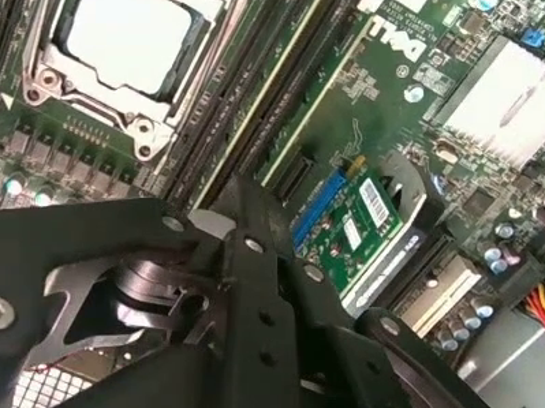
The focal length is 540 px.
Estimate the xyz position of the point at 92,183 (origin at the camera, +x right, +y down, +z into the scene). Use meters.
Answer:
(-0.086, -0.010, 0.252)

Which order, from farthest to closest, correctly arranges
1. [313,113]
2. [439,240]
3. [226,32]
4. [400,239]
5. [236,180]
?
[439,240] > [313,113] > [226,32] > [400,239] > [236,180]

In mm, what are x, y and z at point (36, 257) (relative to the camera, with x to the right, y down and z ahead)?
(-38, 9, 84)

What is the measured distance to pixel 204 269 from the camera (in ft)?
0.396

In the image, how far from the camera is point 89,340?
0.102m

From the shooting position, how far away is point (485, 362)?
30.0 centimetres

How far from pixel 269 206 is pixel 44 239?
8.0 cm

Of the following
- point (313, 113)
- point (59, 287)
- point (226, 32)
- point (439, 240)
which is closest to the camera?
point (59, 287)

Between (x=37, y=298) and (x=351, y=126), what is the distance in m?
0.197

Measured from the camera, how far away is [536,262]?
272 mm

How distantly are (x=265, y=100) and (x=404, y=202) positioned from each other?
3.03 inches

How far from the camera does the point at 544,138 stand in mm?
248

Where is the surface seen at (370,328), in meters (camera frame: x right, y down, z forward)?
(0.022, 0.028, 0.123)

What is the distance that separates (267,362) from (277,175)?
180 mm

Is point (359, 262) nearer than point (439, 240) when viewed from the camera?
Yes

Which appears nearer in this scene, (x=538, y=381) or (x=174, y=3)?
(x=174, y=3)

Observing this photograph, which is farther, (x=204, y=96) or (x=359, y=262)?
(x=204, y=96)

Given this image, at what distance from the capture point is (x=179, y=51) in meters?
0.231

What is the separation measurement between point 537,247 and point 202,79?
18.3 centimetres

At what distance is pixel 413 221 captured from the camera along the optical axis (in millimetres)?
199

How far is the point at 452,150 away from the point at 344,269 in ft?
0.282

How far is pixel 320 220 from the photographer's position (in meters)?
0.258

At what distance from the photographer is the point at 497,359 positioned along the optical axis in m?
0.293
